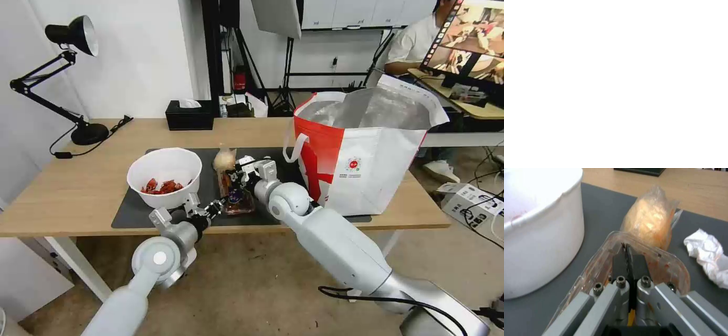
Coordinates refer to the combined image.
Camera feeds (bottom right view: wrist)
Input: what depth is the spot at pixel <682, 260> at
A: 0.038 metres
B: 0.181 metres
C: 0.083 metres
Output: B
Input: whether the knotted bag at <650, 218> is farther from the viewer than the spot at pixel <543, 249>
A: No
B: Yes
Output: B
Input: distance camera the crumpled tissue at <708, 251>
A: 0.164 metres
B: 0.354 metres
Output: A
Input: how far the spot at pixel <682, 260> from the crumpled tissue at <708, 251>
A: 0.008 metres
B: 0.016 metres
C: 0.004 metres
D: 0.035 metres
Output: D
